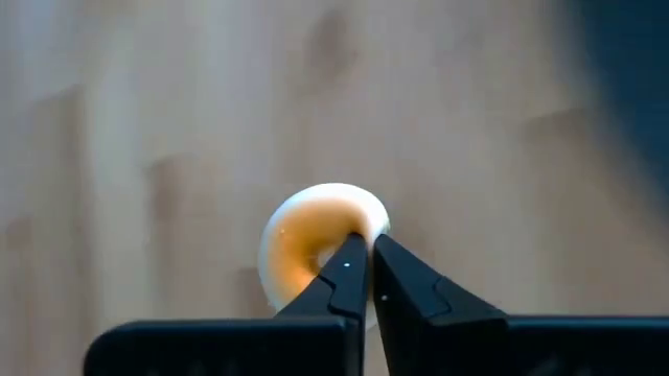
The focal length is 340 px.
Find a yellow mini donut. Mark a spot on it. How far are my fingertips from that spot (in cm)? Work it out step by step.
Where the fingertips would meet: at (374, 246), depth: about 10.9 cm
Yellow mini donut: at (330, 210), depth: about 11.0 cm
Forward = object depth - fingertip depth = 11.0 - 10.9 = 0.1 cm
Right of the fingertips: about -1.4 cm
Down from the fingertips: about -1.1 cm
Straight-line distance = sqrt(forward^2 + right^2 + down^2) = sqrt(0.1^2 + (-1.4)^2 + (-1.1)^2) = 1.8 cm
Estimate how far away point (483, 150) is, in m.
0.14
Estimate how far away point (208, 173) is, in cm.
17.7
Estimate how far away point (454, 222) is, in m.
0.14
